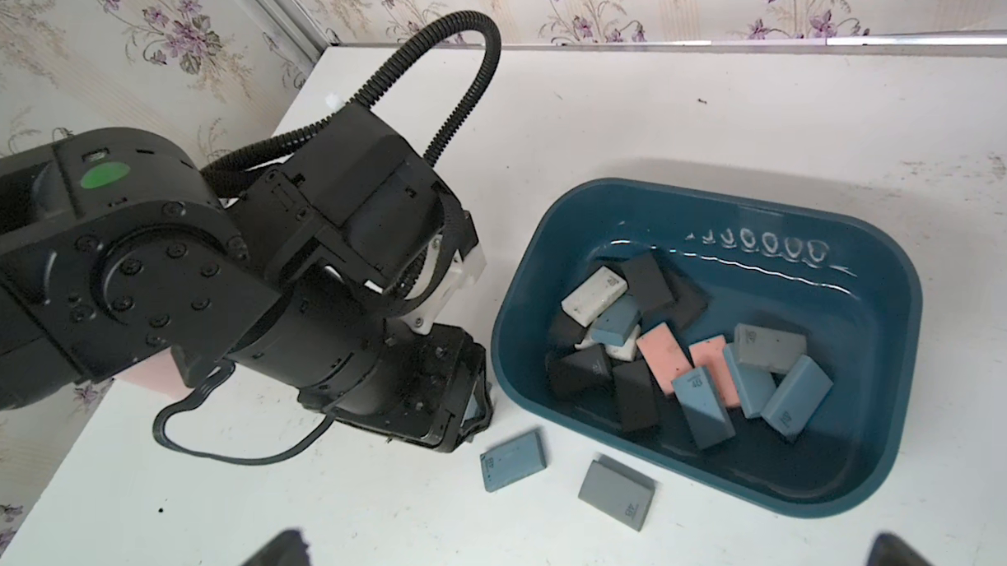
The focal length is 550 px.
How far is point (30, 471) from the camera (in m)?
0.585
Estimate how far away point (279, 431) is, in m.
0.481
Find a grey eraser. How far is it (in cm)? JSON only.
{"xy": [617, 488], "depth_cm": 35.8}
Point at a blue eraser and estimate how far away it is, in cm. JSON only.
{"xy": [787, 412], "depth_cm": 33.5}
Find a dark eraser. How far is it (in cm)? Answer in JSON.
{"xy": [633, 378], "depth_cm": 38.5}
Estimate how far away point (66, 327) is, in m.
0.184
